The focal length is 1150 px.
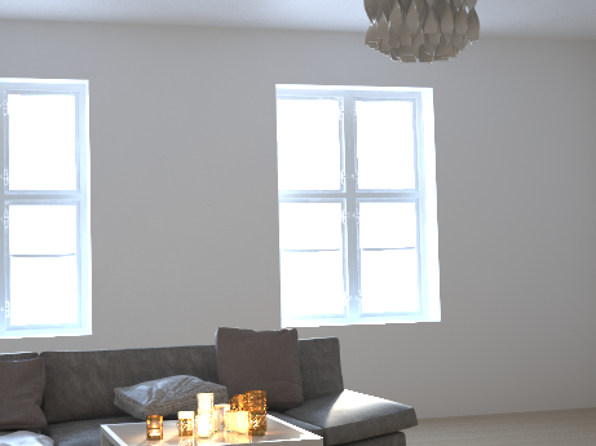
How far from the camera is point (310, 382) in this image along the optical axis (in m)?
5.61

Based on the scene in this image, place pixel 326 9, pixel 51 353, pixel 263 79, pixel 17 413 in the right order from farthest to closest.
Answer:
pixel 263 79 > pixel 326 9 > pixel 51 353 > pixel 17 413

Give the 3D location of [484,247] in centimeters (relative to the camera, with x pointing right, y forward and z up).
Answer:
(137, 848, -18)

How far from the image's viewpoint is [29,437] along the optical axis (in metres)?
4.59

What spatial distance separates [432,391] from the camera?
8.31 metres

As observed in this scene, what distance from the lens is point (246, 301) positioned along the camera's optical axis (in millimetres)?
7942

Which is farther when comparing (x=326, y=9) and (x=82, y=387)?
(x=326, y=9)

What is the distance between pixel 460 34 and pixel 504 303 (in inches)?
209

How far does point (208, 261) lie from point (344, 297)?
3.67 ft

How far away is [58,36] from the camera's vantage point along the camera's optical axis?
7.65 metres

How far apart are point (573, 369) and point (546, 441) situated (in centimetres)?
168

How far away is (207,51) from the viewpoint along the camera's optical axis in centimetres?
794

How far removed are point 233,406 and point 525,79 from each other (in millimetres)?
4993

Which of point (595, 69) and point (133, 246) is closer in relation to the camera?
point (133, 246)

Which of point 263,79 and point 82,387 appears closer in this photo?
point 82,387

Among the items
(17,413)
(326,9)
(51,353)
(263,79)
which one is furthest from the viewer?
(263,79)

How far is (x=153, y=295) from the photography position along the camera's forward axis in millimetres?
7755

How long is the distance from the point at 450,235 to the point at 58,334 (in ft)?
9.47

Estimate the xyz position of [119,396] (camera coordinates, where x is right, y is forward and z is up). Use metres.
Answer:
(-0.80, 5.15, -0.78)

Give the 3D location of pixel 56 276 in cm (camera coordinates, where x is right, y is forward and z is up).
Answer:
(-165, 782, -36)

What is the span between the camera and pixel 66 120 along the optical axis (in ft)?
25.9

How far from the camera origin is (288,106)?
8.36 meters

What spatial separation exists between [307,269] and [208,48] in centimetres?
174
